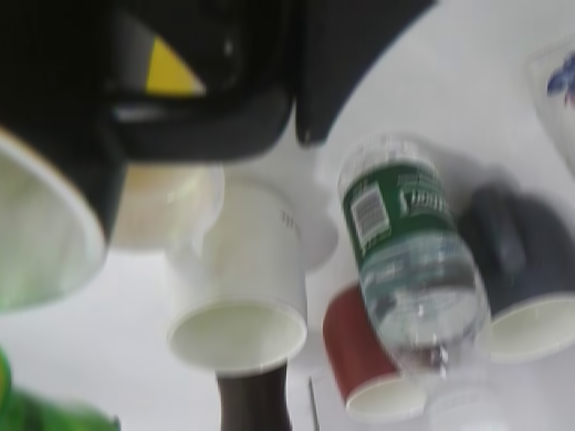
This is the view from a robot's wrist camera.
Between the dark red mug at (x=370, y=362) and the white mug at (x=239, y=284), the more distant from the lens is the dark red mug.
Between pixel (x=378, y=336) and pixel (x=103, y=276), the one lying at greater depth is pixel (x=103, y=276).
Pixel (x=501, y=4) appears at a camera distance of 271 millimetres.
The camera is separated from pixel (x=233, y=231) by 308 millimetres.
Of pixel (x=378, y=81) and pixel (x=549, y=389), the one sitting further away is pixel (x=549, y=389).
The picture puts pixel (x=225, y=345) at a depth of 340 millimetres.
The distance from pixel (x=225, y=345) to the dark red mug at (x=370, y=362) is 111 millimetres.
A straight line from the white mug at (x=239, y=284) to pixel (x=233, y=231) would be 35 millimetres long.
